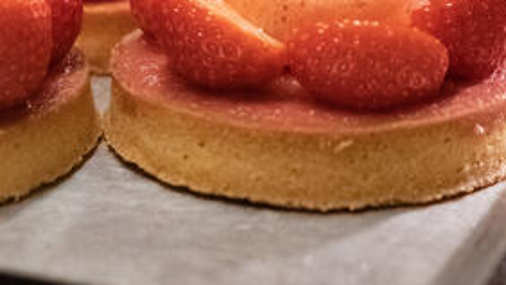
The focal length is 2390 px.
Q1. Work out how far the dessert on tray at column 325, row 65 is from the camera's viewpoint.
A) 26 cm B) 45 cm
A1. B) 45 cm

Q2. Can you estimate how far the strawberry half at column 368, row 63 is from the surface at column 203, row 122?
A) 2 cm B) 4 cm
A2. B) 4 cm

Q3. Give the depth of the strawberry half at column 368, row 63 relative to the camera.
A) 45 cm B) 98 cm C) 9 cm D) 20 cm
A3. A) 45 cm

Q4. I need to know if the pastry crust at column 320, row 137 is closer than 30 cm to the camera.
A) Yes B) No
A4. B) No

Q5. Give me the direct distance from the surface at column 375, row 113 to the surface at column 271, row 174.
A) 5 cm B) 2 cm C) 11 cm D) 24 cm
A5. B) 2 cm

